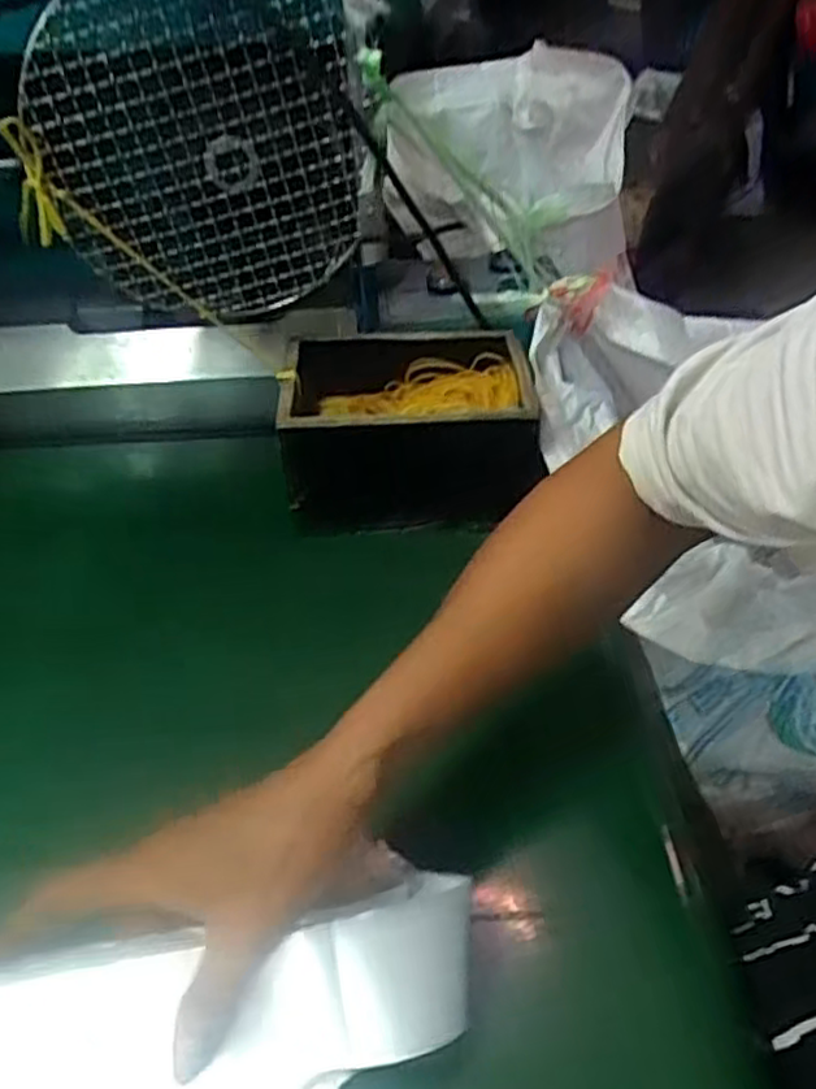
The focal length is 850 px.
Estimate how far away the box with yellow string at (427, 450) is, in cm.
62.7
